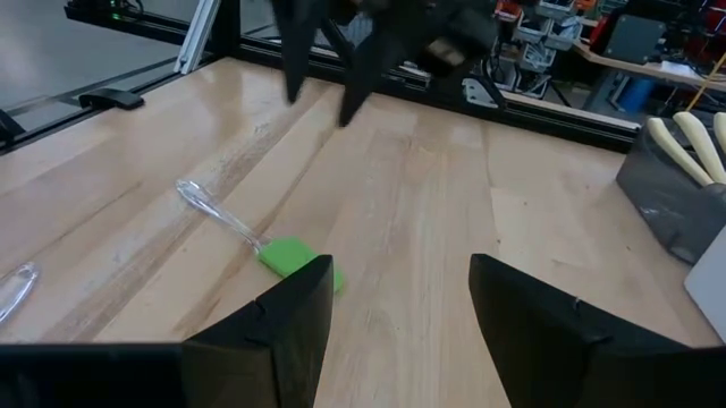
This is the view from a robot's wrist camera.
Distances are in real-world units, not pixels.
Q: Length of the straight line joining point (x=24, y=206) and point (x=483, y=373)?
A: As the crow flies, point (x=24, y=206) to point (x=483, y=373) is 33.2 centimeters.
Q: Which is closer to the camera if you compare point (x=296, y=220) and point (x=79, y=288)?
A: In the depth comparison of point (x=296, y=220) and point (x=79, y=288), the closer one is point (x=79, y=288).
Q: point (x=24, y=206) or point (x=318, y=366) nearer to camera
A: Of point (x=318, y=366) and point (x=24, y=206), the one nearer the lens is point (x=318, y=366).
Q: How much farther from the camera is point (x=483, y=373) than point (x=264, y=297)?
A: Compared with point (x=264, y=297), point (x=483, y=373) is farther from the lens by 14.2 centimeters.
